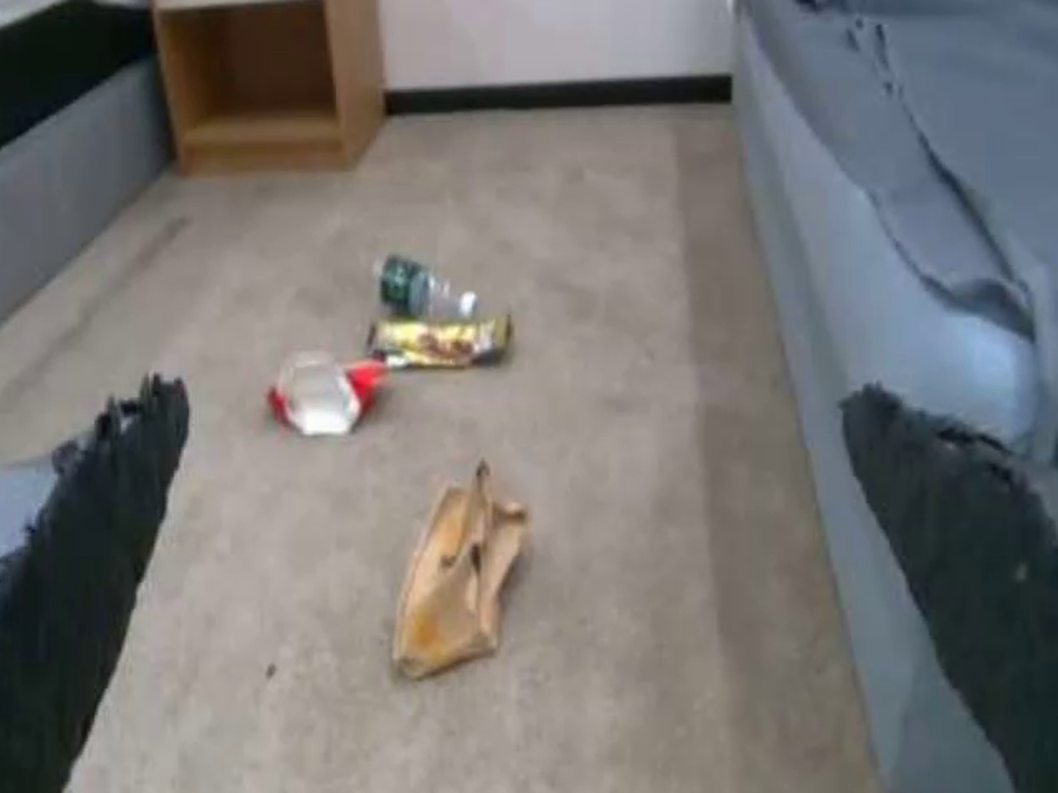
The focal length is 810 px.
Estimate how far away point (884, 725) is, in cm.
62.8
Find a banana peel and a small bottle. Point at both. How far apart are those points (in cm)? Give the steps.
Banana peel: at (449, 611), depth ≈ 73.7 cm
Small bottle: at (416, 292), depth ≈ 121.1 cm
Difference in the image plane ≈ 27.8 cm
Depth difference = 121.1 − 73.7 = 47.4 cm
Distance = √(difference in the image plane² + depth difference²) = √(27.8² + 47.4²) = 55.0 cm
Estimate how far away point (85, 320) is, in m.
1.320
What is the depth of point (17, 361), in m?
1.235
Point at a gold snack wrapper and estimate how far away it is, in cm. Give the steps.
Location: (404, 341)
Edge pixels: (368, 346), (510, 340)
Size in pixels = √((510 − 368)² + (346 − 340)²) = 142 px
Real size ≈ 20.4 cm
Depth = focal length × real size / size in pixels = 810 × 20.4 / 142 = 116.4 cm
